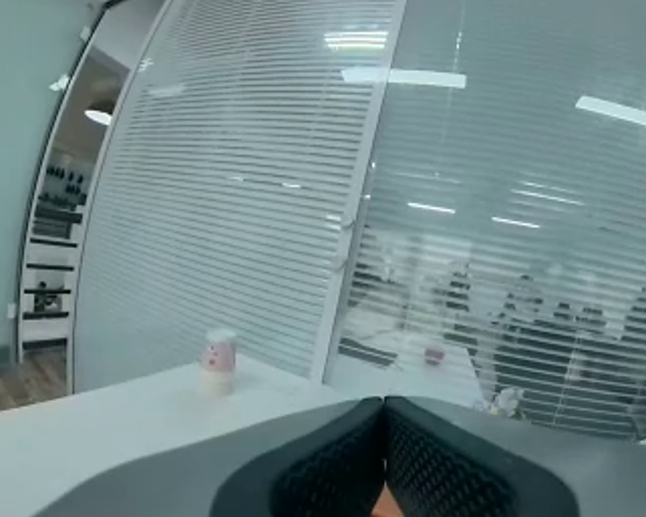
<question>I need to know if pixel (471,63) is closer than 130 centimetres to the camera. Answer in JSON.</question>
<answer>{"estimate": true}</answer>
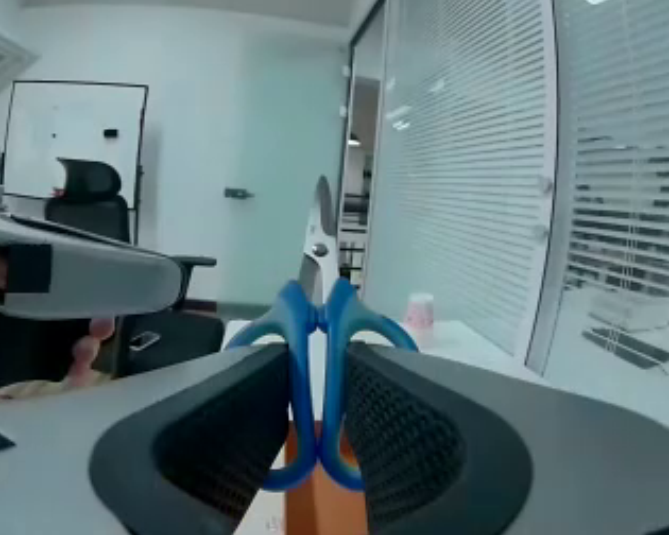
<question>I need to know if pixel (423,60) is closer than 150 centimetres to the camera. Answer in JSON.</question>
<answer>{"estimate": true}</answer>
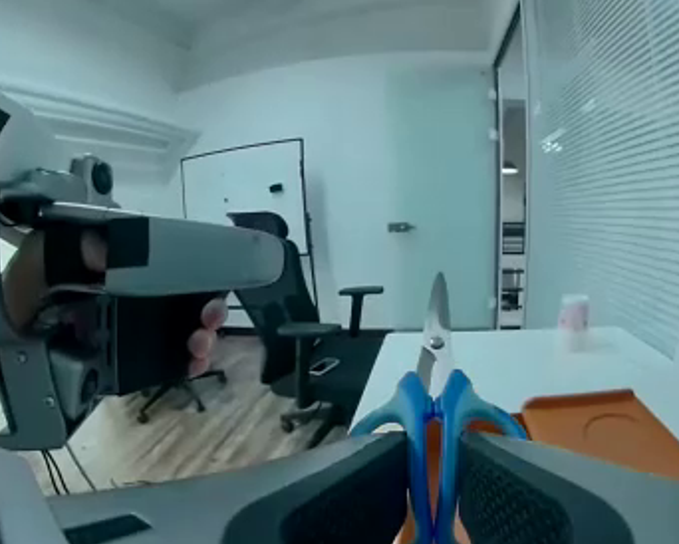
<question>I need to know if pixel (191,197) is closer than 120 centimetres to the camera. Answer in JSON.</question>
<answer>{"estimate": false}</answer>
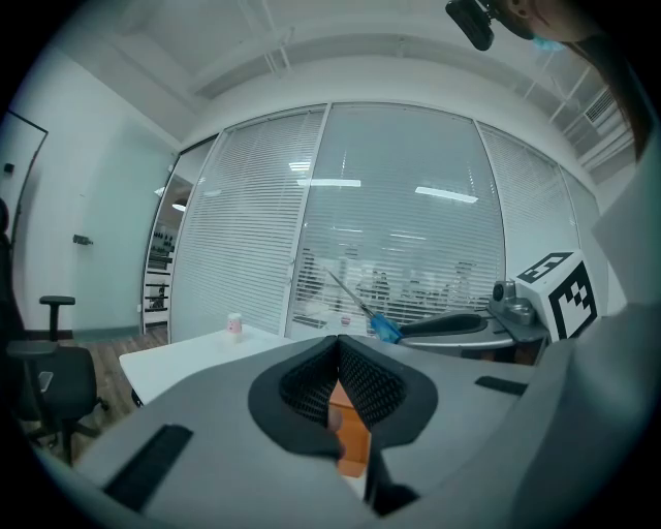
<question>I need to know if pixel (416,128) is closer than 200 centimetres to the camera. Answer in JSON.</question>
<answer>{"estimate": true}</answer>
